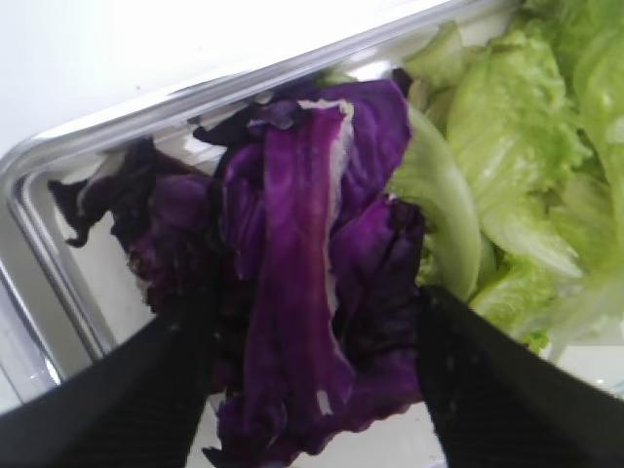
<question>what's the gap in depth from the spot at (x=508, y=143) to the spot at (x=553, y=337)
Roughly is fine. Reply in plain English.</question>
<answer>The spot at (x=553, y=337) sits 1 inch further back.</answer>
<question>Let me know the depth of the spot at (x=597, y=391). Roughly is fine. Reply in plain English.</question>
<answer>I'd estimate 3 inches.</answer>
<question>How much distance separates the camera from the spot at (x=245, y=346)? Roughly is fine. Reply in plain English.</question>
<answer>6 inches.</answer>
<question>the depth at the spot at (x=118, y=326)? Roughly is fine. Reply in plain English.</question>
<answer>It's about 7 inches away.</answer>
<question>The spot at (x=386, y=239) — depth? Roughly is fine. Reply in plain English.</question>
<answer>6 inches or so.</answer>
